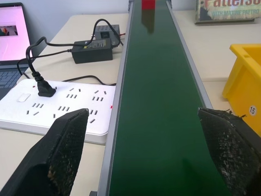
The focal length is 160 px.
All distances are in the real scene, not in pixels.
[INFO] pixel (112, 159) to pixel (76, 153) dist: 4.8 cm
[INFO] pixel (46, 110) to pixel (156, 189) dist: 18.2 cm
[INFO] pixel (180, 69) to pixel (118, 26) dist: 27.4 cm
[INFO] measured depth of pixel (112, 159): 12.2 cm
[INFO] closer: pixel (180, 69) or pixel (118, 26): pixel (180, 69)
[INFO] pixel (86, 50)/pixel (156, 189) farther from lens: pixel (86, 50)
